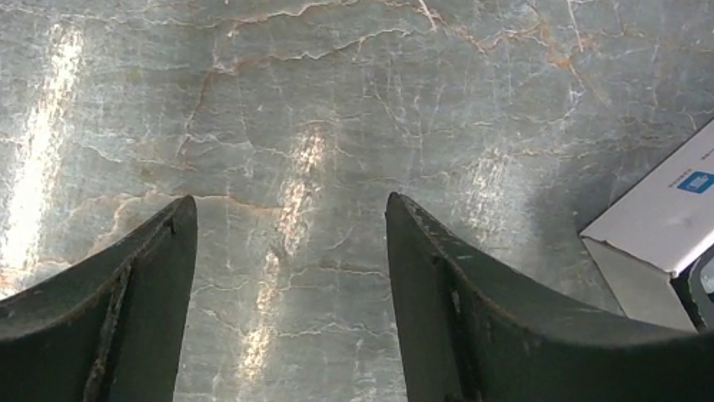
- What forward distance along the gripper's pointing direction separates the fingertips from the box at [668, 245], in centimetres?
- It's 5.4 cm.
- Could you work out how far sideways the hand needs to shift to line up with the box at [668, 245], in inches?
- Around 7.3 in right.
